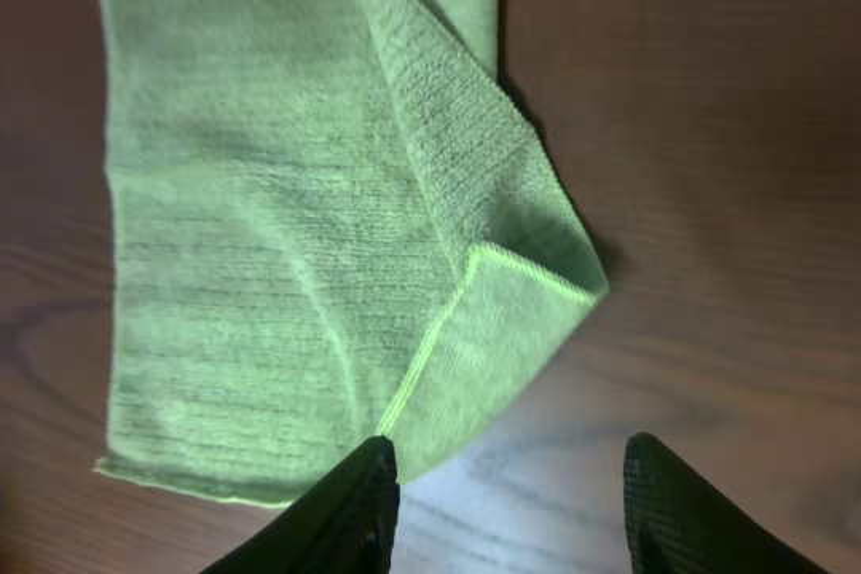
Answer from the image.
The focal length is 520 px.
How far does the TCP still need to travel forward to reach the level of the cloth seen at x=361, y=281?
I'd say 157 millimeters.
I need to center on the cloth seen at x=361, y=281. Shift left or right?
It's left for the cloth seen at x=361, y=281.
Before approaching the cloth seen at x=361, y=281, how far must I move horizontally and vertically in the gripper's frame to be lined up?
Go 70 millimeters to the left and 32 millimeters down.
